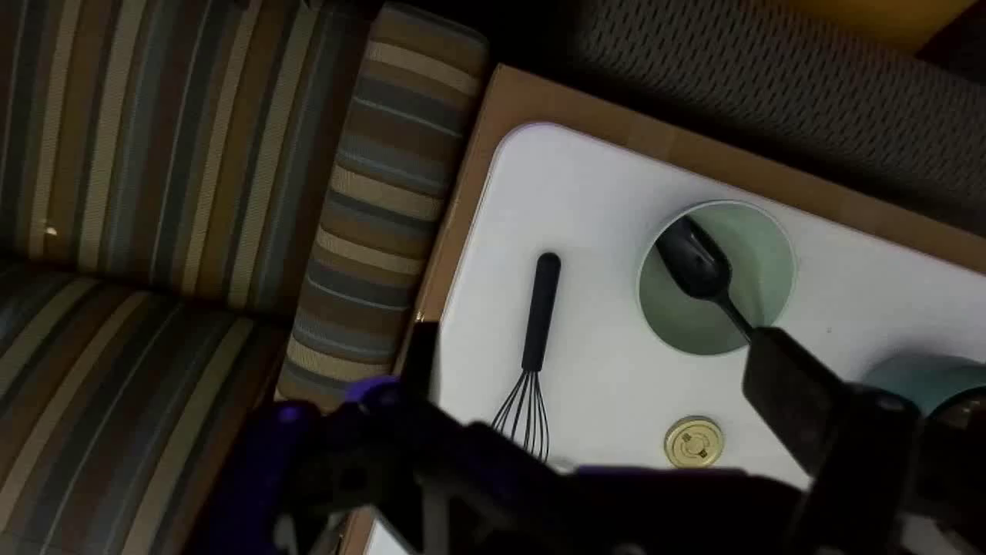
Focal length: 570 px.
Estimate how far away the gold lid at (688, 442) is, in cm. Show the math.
Actual span ≈ 6.7 cm
Opposite edges: (665, 442), (723, 442)
Span in the image = 723 - 665 = 58 px
Depth = focal length × actual span / span in the image = 570 × 6.7 / 58 = 65.8 cm
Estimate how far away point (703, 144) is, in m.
0.602
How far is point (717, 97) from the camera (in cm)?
61.2
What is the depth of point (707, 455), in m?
0.641
